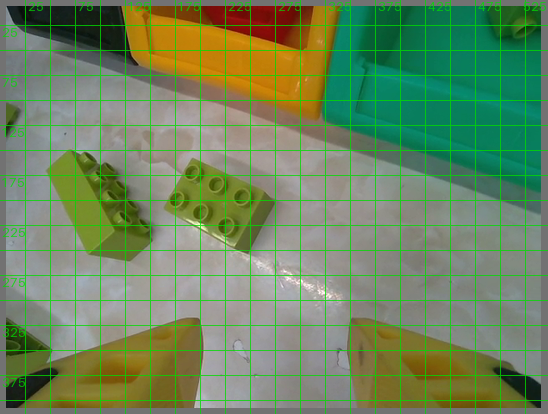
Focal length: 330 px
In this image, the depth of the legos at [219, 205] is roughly 16.5cm.
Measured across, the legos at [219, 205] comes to 3.1cm.
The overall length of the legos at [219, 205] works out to 5.1cm.
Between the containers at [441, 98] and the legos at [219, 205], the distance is 10.7cm.
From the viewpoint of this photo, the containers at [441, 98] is 12.3cm away.
